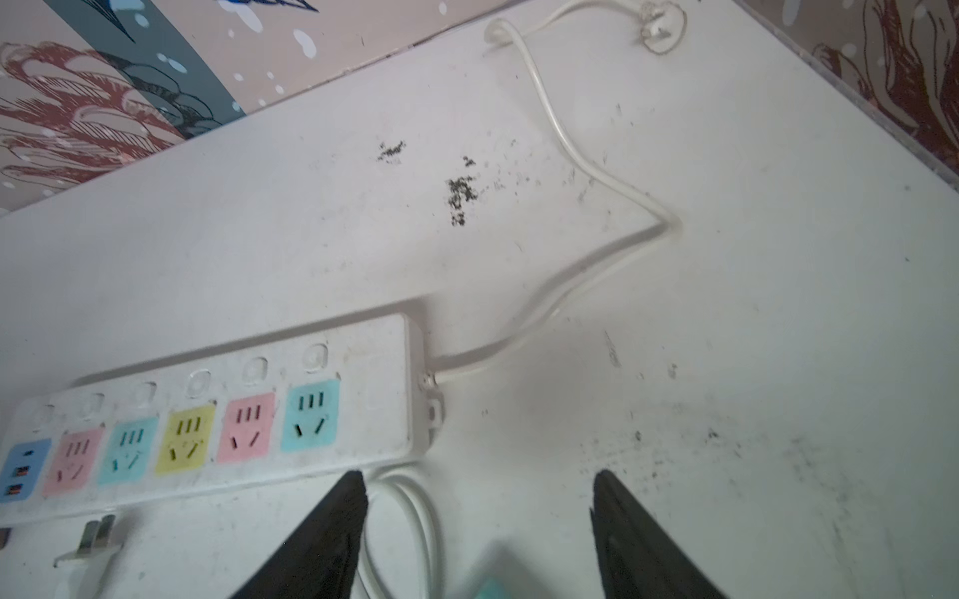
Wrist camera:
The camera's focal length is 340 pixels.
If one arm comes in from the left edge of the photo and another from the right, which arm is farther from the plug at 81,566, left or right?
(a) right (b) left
a
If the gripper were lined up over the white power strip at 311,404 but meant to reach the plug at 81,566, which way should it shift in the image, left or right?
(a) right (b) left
b
